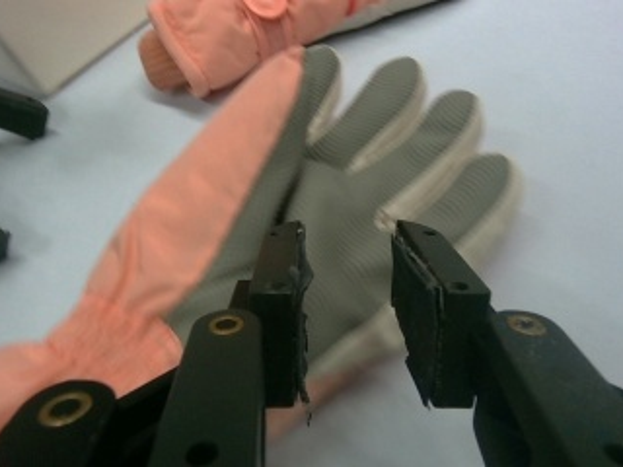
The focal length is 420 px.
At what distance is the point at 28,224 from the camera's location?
0.22 metres

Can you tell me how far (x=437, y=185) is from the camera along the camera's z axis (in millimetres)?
126

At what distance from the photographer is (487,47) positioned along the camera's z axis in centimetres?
22.7

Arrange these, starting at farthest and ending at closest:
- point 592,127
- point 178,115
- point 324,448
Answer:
point 178,115 → point 592,127 → point 324,448

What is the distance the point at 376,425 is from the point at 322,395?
0.02 meters

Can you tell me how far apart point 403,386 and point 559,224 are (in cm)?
8.6

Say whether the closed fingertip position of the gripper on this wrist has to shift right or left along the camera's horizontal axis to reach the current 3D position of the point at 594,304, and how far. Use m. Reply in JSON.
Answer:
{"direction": "right", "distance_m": 0.086}

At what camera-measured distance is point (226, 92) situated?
0.25 meters

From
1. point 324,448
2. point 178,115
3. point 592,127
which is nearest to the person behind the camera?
point 324,448

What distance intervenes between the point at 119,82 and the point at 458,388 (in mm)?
285

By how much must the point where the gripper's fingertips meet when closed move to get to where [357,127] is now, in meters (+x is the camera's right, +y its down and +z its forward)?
(0.008, -0.047, 0.048)

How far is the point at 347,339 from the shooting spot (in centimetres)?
11.1

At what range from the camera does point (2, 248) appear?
197mm

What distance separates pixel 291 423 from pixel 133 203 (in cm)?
13.7

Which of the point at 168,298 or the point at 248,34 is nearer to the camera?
the point at 168,298

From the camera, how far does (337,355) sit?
11.0cm

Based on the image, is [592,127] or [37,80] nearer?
[592,127]

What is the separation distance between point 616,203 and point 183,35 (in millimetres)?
215

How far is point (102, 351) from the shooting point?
0.492ft

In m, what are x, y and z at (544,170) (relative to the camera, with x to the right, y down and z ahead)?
(0.097, -0.026, 0.175)

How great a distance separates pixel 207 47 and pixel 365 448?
201mm

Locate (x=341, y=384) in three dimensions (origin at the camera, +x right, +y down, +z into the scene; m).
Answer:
(0.010, 0.051, 0.142)

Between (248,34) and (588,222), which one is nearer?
(588,222)

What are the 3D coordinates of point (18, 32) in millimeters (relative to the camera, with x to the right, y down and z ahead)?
(-180, -124, 258)

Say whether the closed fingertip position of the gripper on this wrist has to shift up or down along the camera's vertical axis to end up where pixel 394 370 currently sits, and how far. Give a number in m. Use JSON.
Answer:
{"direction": "down", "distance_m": 0.040}

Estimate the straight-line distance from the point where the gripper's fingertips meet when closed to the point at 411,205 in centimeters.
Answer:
2.8

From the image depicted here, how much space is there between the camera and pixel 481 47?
0.23 meters
